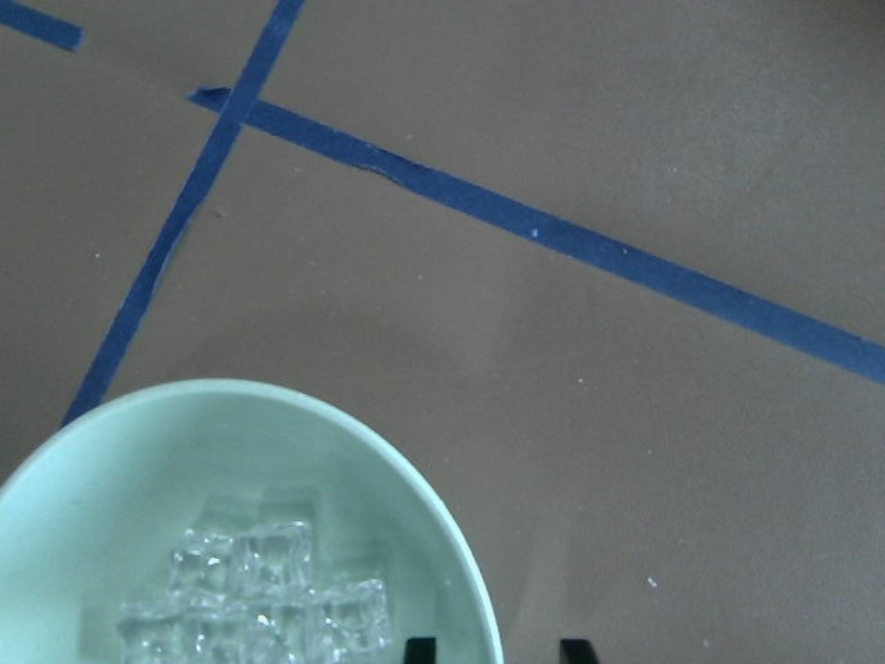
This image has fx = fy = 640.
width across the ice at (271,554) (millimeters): 23
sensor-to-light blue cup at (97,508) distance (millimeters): 179
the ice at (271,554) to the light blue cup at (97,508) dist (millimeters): 50
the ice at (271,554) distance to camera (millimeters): 189
